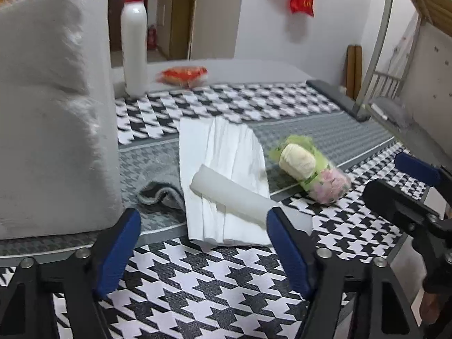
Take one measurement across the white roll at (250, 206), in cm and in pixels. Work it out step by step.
Real size ~ 2.3 cm
Endpoints: (244, 220), (257, 193)
Apparent size = sqrt((257 - 244)**2 + (220 - 193)**2) = 30 px
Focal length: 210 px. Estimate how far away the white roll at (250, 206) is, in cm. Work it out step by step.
Distance = focal length * real size / apparent size = 210 * 2.3 / 30 = 16.1 cm
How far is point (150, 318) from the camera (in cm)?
10.2
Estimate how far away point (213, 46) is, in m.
1.523
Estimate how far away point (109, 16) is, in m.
2.708
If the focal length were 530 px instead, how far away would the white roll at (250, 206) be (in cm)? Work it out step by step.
Distance = focal length * real size / apparent size = 530 * 2.3 / 30 = 40.6 cm
